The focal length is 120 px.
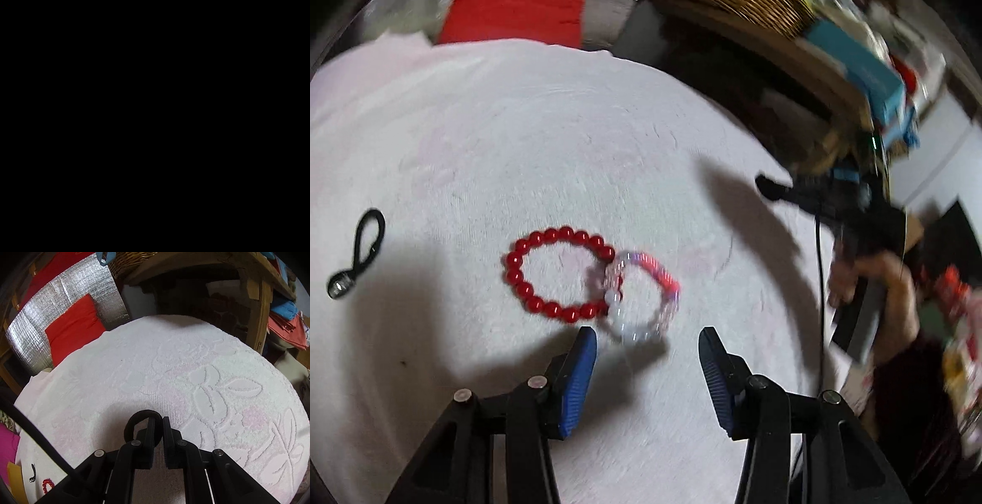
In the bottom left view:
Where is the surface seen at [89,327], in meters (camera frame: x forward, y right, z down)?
(0.542, -0.385, -0.348)

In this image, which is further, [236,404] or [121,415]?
[121,415]

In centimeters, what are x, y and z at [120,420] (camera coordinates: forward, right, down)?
(17.3, -5.6, 4.9)

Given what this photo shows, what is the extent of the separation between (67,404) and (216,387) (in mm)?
323

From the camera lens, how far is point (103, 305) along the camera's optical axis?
0.622 metres

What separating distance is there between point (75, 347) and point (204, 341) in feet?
2.112

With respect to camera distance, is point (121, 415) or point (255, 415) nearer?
point (255, 415)

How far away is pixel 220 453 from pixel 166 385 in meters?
0.140

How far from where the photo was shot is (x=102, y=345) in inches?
15.04

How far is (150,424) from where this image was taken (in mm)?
115

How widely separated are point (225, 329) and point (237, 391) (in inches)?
20.79

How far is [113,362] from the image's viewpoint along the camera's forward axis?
0.280 m

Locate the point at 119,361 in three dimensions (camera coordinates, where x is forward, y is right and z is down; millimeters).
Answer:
(277, -91, -68)

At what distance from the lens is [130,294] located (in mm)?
651

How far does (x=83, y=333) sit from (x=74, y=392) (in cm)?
47.6

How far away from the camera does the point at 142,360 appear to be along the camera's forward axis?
0.827 ft

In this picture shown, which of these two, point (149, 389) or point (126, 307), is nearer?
point (149, 389)

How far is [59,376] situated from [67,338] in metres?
0.318

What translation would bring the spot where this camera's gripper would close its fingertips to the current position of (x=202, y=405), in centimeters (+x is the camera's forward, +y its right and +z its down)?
(2.5, 6.2, -1.4)

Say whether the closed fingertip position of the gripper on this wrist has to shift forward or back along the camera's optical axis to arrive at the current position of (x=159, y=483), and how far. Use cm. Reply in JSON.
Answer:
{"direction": "back", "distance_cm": 2.4}

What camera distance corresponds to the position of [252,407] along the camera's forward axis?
0.127 meters

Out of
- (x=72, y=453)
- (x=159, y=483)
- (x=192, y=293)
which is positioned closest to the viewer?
(x=159, y=483)

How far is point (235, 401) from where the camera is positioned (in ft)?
0.462

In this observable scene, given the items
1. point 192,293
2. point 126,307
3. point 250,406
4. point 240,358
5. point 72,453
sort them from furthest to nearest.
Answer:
point 126,307 > point 192,293 > point 240,358 > point 72,453 > point 250,406

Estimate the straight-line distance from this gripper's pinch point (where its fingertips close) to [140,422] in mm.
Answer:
23

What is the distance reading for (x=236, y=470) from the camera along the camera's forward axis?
1.83 inches

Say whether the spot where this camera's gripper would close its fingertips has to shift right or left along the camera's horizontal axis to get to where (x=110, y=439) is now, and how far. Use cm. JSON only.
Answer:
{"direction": "left", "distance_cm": 6.9}
